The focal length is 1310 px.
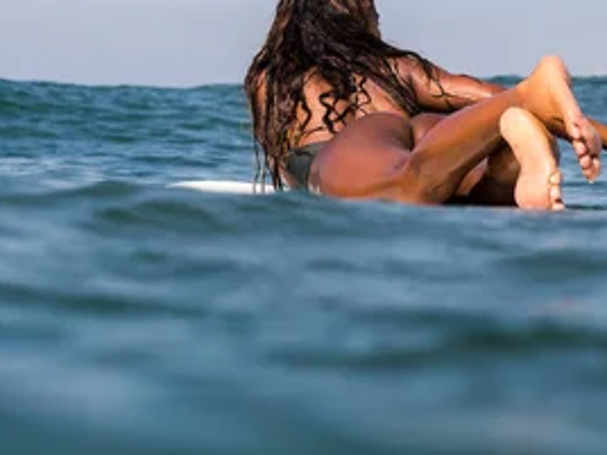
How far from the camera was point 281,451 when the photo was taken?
200 cm

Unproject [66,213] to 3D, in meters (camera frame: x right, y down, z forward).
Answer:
(-0.74, -0.04, 4.08)

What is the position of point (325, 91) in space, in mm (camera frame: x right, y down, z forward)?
(96, -616, 5976)

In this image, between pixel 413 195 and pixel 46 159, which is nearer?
pixel 413 195

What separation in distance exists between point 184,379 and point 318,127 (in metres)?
3.70

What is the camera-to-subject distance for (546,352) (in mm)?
2639

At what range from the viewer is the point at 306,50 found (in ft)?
19.9

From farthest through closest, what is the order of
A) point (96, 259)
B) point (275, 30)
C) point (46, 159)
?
point (46, 159) → point (275, 30) → point (96, 259)

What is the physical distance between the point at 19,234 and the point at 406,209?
56.1 inches

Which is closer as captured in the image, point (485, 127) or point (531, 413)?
point (531, 413)

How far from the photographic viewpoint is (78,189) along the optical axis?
4.47 meters

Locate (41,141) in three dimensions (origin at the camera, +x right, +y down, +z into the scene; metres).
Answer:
(-2.75, -0.91, 13.62)

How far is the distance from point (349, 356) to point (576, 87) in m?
20.4

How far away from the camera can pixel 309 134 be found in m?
6.01

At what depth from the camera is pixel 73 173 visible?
10.2m

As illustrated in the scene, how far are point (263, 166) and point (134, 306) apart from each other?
3.56 meters

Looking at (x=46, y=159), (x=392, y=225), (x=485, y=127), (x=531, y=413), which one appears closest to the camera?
(x=531, y=413)

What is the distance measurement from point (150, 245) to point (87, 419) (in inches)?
62.0

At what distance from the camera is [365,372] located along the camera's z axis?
2.45 metres

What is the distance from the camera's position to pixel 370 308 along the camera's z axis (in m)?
2.99

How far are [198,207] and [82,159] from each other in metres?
7.72

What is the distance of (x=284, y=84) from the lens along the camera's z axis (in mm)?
6083

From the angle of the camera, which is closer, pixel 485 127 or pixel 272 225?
pixel 272 225
